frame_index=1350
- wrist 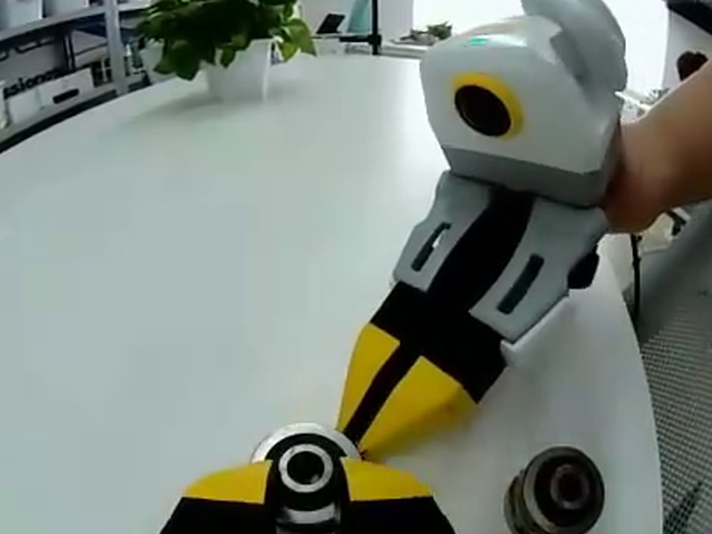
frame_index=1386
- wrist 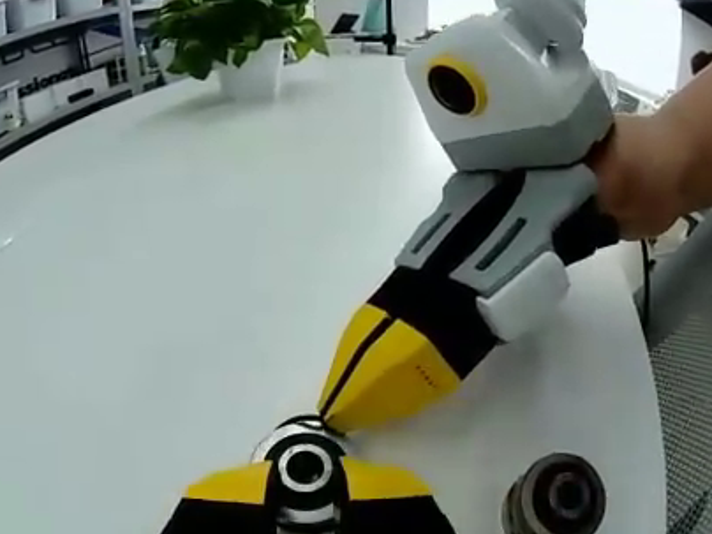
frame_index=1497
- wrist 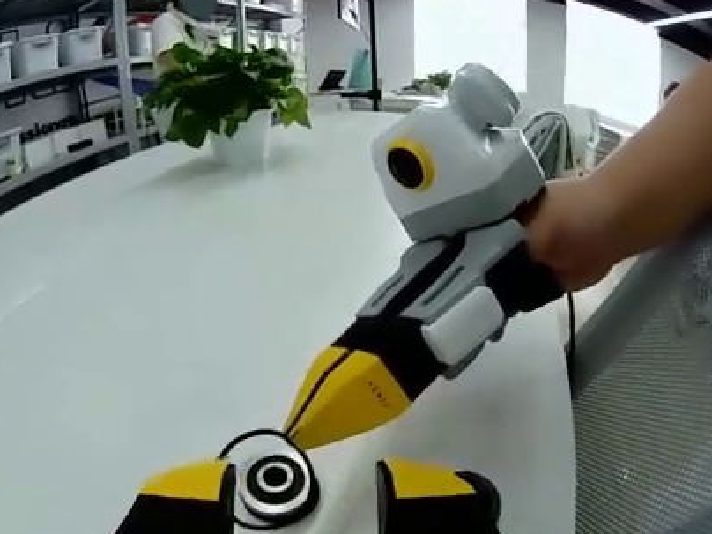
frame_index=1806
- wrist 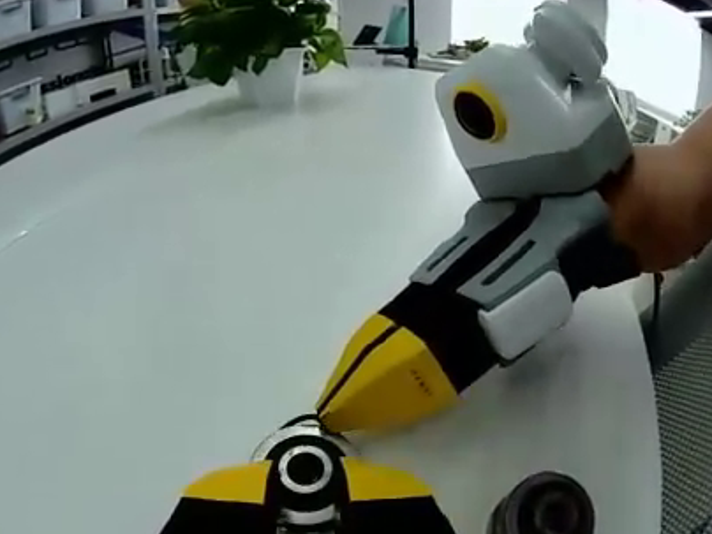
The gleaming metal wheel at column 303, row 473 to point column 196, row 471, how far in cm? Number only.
5.1
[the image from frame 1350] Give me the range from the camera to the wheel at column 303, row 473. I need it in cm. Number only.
11.5
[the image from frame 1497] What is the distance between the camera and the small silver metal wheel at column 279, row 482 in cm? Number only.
16.7
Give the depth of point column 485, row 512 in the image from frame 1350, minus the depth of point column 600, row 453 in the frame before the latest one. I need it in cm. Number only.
-8.9
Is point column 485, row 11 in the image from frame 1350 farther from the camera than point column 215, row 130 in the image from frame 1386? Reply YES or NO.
YES
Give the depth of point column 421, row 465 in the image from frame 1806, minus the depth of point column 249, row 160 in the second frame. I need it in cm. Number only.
-25.9
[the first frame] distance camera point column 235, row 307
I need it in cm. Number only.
20.6
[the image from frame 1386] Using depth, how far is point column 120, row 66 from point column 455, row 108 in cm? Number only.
289.7
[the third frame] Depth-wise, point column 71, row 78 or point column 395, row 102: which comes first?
point column 71, row 78
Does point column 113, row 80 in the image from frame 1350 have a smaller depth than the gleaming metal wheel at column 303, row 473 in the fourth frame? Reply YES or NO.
NO
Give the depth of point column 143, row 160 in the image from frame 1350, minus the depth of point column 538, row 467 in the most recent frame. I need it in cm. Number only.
27.5
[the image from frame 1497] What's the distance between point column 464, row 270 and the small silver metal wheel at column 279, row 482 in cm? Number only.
13.9
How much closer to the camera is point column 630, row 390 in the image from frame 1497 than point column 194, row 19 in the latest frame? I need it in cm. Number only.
34.0
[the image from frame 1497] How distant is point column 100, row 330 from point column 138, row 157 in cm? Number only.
98.5
